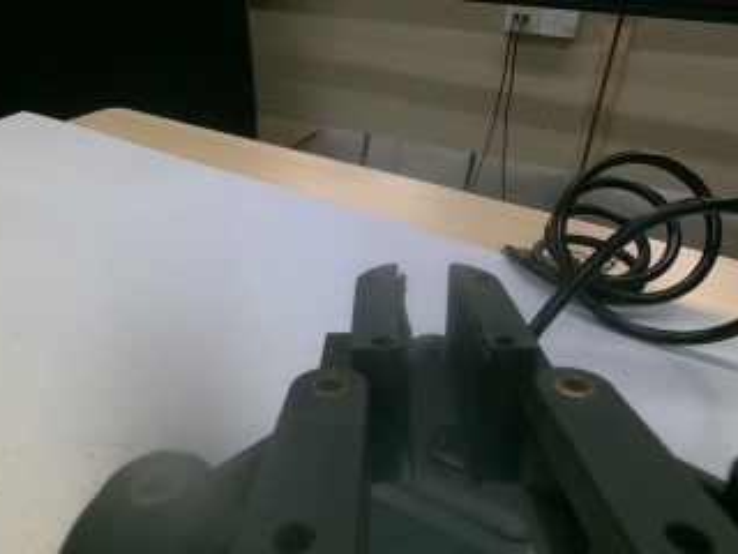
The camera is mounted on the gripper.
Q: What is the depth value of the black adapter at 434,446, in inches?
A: Roughly 5.3 inches from the viewpoint.
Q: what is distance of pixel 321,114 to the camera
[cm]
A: 161.8 centimeters, roughly.
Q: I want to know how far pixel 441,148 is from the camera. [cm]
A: 149.6 centimeters from the camera.
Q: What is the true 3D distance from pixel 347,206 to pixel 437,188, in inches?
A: It's about 4.0 inches.
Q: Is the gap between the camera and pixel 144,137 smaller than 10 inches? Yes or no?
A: no
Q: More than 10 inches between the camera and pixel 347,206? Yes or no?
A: yes
